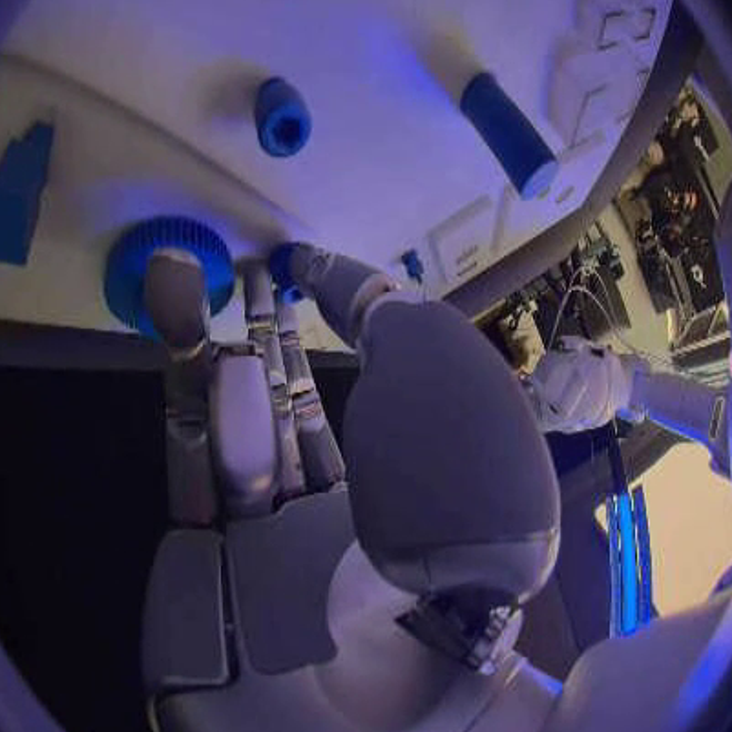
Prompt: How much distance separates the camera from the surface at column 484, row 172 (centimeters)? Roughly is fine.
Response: 13

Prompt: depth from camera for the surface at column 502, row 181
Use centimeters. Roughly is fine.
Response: 14

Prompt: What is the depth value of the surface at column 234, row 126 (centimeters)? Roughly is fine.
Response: 5

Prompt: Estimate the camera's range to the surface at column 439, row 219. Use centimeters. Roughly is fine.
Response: 16

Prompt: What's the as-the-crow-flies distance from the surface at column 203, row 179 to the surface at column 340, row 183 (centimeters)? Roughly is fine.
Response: 6

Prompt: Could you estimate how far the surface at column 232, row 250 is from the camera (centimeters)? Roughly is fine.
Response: 10

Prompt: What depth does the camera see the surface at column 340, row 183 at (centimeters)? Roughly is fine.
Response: 9

